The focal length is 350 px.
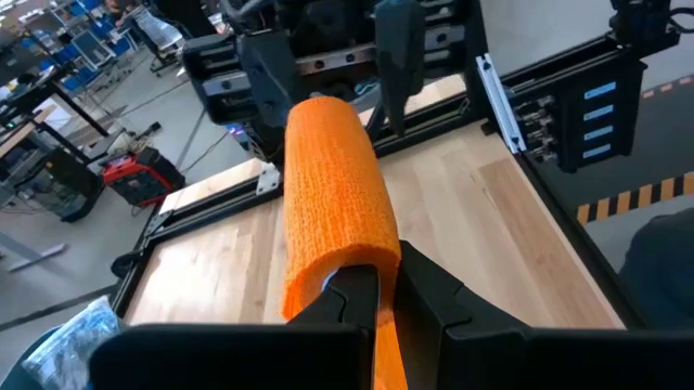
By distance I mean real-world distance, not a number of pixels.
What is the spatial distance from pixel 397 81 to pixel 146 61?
237.26 inches

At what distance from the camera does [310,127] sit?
0.141 m

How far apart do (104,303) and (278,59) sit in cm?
43.8

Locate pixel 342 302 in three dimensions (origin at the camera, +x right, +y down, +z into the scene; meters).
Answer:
(-0.001, 0.020, 0.067)

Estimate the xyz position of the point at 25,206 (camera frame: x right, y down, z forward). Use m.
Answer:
(-3.366, 0.088, 3.610)

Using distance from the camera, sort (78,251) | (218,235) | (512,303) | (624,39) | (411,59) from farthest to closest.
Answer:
(78,251), (218,235), (624,39), (512,303), (411,59)

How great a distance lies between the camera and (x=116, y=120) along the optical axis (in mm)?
4506

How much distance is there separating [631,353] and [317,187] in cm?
8.6

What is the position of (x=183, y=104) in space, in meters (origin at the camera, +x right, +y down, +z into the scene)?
(-1.984, -1.121, 4.189)

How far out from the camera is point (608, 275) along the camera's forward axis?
0.349 metres

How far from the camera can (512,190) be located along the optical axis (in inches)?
18.49

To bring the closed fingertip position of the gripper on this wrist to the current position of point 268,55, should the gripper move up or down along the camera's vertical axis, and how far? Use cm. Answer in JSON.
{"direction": "up", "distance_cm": 9.8}

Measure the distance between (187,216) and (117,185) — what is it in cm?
242.9

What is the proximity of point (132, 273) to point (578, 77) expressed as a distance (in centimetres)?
87.9

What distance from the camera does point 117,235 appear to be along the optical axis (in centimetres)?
281.8

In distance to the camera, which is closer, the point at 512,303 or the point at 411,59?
the point at 411,59

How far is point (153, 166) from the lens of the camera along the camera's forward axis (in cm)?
259.0

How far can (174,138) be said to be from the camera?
352.2cm

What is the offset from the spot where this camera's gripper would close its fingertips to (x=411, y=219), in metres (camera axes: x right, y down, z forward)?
(0.080, 0.012, 0.400)

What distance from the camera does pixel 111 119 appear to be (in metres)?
4.452

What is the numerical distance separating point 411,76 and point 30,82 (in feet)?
15.975

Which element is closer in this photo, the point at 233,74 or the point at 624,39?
the point at 233,74

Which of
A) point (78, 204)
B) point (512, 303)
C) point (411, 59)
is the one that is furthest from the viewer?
point (78, 204)

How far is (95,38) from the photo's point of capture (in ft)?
13.980

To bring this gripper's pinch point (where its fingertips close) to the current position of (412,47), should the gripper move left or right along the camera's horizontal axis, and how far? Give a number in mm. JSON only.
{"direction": "right", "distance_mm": 25}

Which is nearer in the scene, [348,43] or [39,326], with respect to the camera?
[348,43]

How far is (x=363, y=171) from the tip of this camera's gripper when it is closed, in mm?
29
